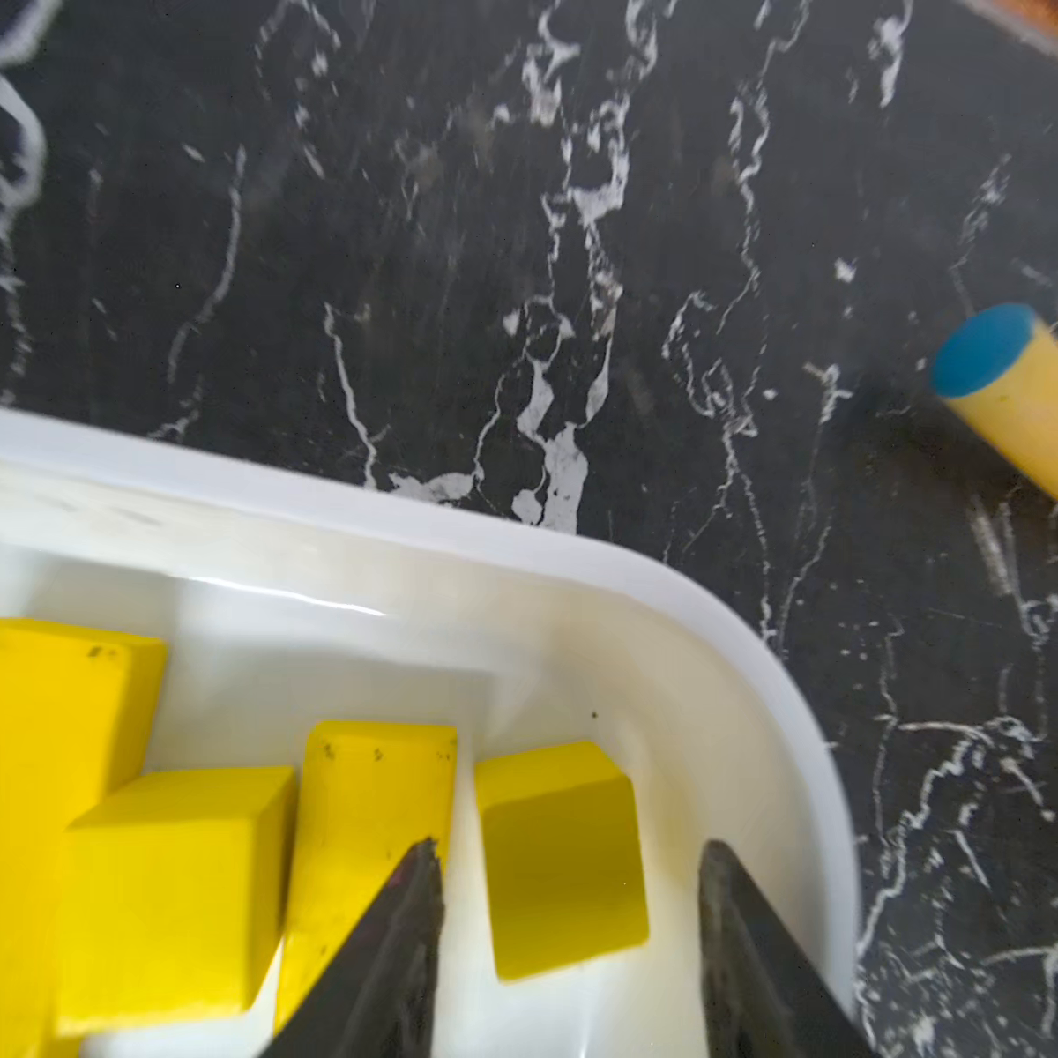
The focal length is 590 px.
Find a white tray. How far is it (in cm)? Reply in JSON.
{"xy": [741, 641], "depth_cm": 8.8}
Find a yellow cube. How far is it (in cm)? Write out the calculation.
Location: (555, 861)
Edges: (485, 868), (640, 851)
Span in the image = sqrt((640 - 485)**2 + (868 - 851)**2) = 156 px
Physical span ~ 2.9 cm
Distance from the camera = focal length * physical span / span in the image = 590 * 2.9 / 156 = 11.0 cm
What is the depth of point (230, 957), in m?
0.10
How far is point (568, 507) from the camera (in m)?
0.15
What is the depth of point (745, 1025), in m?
0.07
